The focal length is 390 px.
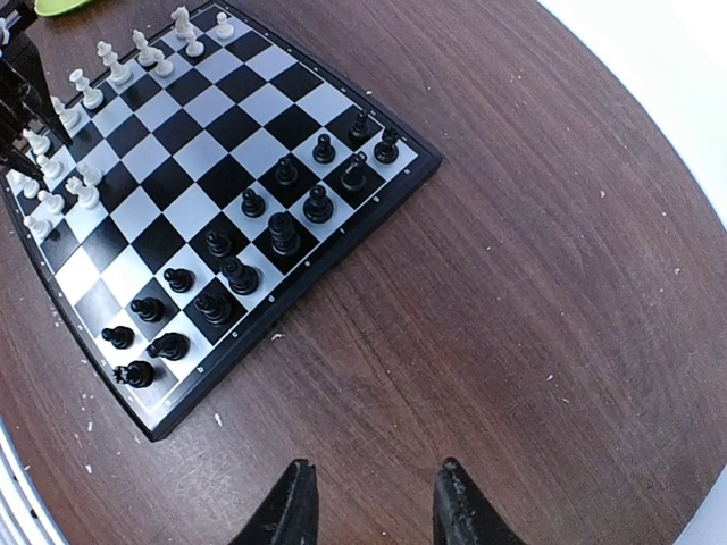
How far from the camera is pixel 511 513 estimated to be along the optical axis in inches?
8.96

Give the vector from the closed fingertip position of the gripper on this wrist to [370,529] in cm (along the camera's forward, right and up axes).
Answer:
(12.6, -0.1, -11.9)

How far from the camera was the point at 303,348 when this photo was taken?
0.24m

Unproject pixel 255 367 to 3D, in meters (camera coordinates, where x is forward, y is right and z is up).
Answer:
(0.237, -0.074, -0.063)

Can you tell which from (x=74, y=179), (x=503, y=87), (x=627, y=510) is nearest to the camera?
(x=74, y=179)

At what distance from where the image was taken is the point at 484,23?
34.1 cm

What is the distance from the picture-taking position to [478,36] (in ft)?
1.09

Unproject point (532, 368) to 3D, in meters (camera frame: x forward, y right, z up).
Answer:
(0.256, 0.117, -0.071)

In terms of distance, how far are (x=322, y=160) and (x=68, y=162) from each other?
0.21 m

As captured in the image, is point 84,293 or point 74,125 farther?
point 74,125

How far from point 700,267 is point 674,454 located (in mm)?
191

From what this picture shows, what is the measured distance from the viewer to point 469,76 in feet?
1.04

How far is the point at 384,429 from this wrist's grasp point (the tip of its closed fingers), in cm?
15.2

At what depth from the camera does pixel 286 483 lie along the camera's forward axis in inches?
3.07

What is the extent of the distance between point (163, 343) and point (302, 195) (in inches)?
5.08

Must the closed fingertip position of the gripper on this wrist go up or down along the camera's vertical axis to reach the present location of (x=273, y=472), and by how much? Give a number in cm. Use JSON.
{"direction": "down", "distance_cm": 7.7}

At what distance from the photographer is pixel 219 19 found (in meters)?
0.28

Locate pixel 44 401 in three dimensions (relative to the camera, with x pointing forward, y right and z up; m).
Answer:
(0.209, -0.247, -0.100)

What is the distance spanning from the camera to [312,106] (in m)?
0.27

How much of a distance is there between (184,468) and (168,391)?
2.25 inches

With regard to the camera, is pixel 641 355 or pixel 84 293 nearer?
pixel 84 293

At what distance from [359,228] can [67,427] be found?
26.3cm

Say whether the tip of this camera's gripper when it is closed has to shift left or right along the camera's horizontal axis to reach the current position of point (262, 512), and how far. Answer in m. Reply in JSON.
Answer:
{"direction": "left", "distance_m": 0.023}

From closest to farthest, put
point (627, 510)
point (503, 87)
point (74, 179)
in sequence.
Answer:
point (74, 179) → point (627, 510) → point (503, 87)

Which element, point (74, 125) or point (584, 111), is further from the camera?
point (584, 111)

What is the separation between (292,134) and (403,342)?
165 mm

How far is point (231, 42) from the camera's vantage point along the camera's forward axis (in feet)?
0.92
